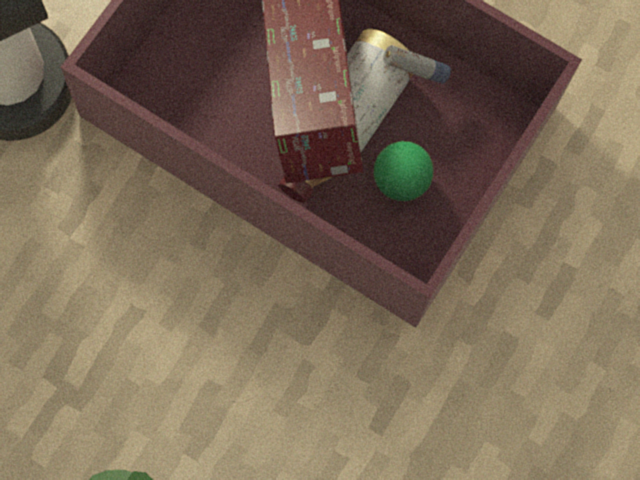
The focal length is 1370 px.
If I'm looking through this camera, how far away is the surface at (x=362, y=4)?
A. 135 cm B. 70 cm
A. 135 cm
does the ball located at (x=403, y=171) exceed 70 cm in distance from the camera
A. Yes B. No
A. Yes
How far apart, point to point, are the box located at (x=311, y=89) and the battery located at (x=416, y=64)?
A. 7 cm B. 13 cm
B. 13 cm
